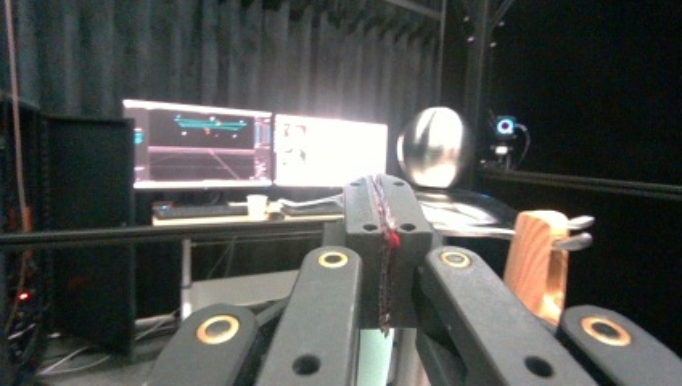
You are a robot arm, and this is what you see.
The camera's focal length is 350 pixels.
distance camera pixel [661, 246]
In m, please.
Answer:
0.98
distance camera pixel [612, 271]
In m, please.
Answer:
1.10
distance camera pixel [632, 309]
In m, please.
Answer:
1.06
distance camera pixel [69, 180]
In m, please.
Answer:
1.49
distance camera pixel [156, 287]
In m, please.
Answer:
1.89
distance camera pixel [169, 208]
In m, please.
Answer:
1.39
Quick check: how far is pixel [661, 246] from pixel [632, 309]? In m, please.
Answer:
0.22
